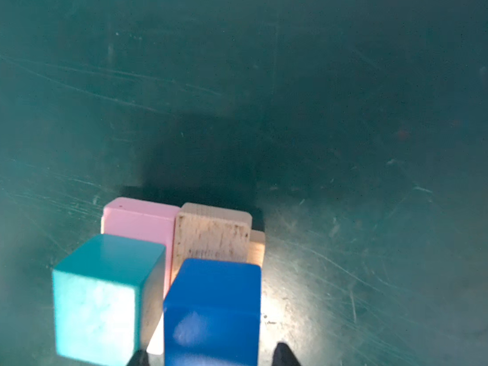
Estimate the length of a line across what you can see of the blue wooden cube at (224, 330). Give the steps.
True size ≈ 2.8 cm
Endpoints: (164, 327), (259, 333)
Size in pixels = √((259 − 164)² + (333 − 327)²) = 95 px
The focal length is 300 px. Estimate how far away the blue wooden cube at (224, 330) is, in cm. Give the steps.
Depth = focal length × true size / size in pixels = 300 × 2.8 / 95 = 8.8 cm
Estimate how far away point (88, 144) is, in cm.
14.3
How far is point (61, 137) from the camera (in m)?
0.145
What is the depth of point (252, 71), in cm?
12.3
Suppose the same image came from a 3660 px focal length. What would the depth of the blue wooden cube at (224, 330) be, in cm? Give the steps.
Depth = focal length × true size / size in pixels = 3660 × 2.8 / 95 = 107.9 cm
